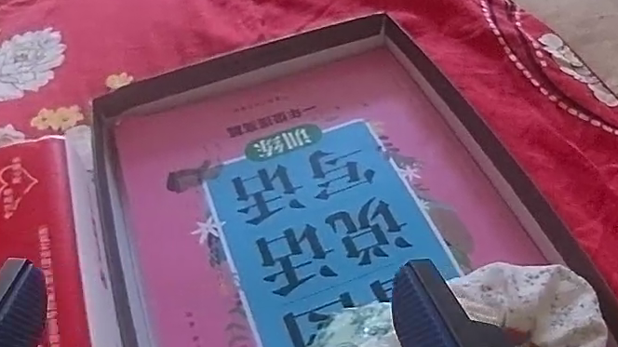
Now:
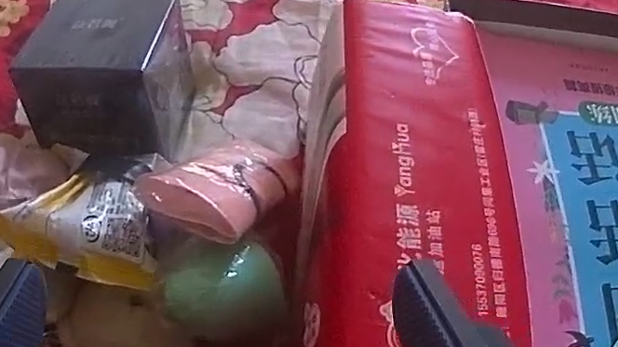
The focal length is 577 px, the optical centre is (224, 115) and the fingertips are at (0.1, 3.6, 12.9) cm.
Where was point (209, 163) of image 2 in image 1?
out of view
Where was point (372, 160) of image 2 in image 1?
out of view
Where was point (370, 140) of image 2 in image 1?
out of view
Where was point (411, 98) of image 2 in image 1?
out of view
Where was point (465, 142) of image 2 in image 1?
[37, 259]
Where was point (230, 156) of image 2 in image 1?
out of view
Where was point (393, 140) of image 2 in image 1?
out of view
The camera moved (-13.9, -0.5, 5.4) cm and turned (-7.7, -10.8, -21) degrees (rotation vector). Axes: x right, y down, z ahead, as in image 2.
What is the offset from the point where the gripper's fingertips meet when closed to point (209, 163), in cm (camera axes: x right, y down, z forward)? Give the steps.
In image 1: out of view, so can't triangulate
Estimated depth ~ 24.2 cm
Right of the camera = (x - centre x) * depth / focal length = (209 - 224) * 24.2 / 577 = -0.6 cm
Down from the camera = (y - centre y) * depth / focal length = (163 - 115) * 24.2 / 577 = 2.0 cm
Offset = (right, down, depth) - fingertips = (-0.6, 2.0, 24.2) - (0.1, 3.6, 12.9) = (-0.7, -1.6, 11.3) cm
If I closed now, would that point be between the fingertips? no
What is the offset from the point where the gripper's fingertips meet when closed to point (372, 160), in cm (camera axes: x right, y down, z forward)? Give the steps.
In image 1: out of view, so can't triangulate
Estimated depth ~ 19.6 cm
Right of the camera ~ 5.2 cm
Down from the camera ~ 1.6 cm
Offset = (right, down, depth) - fingertips = (5.2, 1.6, 19.6) - (0.1, 3.6, 12.9) = (5.1, -2.0, 6.7) cm
If I closed now, would that point be between the fingertips? no
